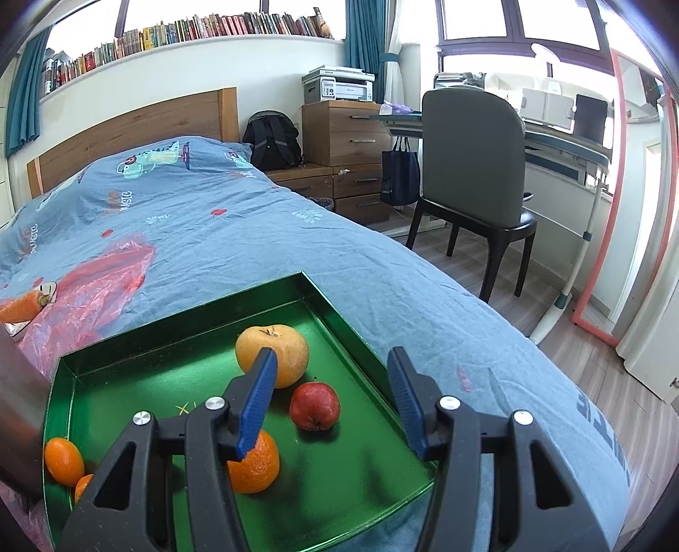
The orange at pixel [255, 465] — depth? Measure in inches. 4.3 inches
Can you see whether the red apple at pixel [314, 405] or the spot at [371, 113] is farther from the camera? the spot at [371, 113]
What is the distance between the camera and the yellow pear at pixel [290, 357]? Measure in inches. 6.6 inches
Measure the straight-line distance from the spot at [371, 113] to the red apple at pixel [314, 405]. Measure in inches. 67.0 inches
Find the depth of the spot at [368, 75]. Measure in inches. 52.3 inches
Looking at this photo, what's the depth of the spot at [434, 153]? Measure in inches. 31.9 inches
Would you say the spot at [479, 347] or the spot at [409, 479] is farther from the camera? the spot at [479, 347]
